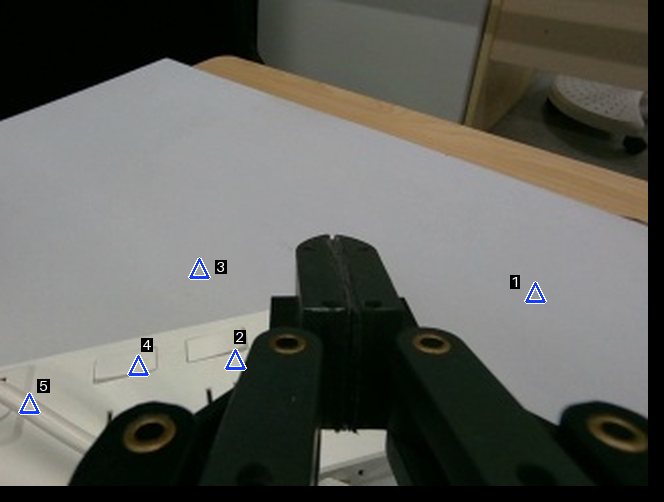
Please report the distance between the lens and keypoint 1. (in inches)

10.8 in

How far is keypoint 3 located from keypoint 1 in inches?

8.3 in

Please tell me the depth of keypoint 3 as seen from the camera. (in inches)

11.2 in

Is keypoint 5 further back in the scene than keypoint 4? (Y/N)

N

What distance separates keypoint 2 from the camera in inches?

8.1 in

